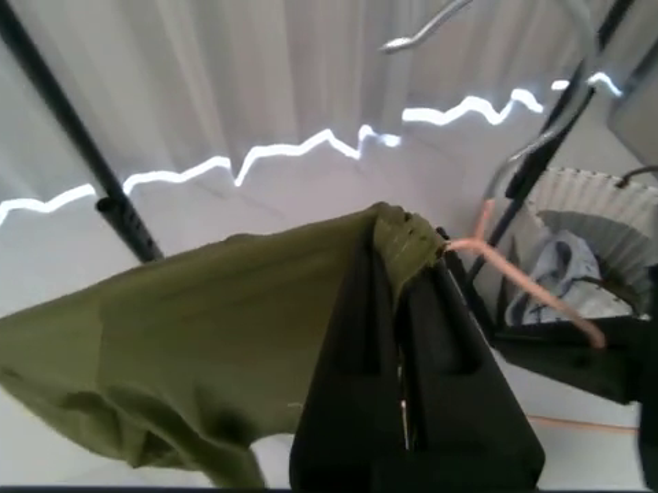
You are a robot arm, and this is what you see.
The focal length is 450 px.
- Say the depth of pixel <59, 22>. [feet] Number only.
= 3.4
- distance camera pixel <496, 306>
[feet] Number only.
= 4.0
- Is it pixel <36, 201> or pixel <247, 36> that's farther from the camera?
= pixel <36, 201>
